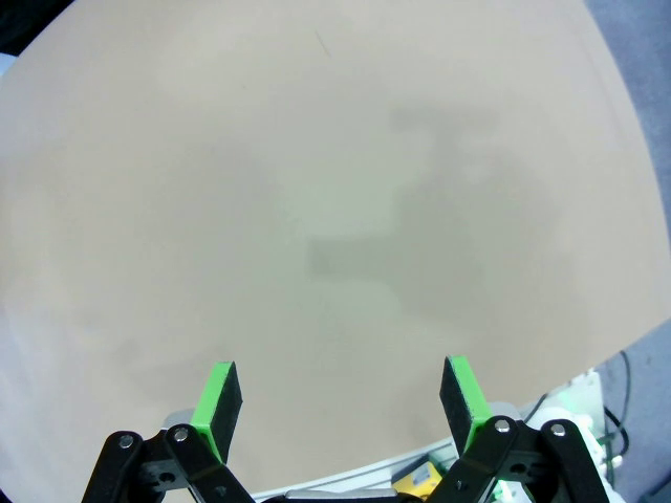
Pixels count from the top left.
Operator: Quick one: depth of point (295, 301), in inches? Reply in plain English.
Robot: Point (295, 301) has a depth from the camera of 12.7 inches.
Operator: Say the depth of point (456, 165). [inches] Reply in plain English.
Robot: Seen from the camera, point (456, 165) lies at a depth of 11.4 inches.
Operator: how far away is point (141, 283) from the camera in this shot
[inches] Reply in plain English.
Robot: The distance between the lens and point (141, 283) is 13.0 inches.
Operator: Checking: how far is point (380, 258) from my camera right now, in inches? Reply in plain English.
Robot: From where the picture was taken, point (380, 258) is about 12.2 inches away.
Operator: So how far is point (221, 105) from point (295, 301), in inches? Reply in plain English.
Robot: The real-world distance between point (221, 105) and point (295, 301) is approximately 7.0 inches.
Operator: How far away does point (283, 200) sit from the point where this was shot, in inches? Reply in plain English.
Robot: The camera sees point (283, 200) at a depth of 12.1 inches.
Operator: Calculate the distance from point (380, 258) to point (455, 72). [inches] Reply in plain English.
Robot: The distance of point (380, 258) from point (455, 72) is about 6.6 inches.
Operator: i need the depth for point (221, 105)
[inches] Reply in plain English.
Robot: The distance from the camera to point (221, 105) comes out to 11.5 inches.
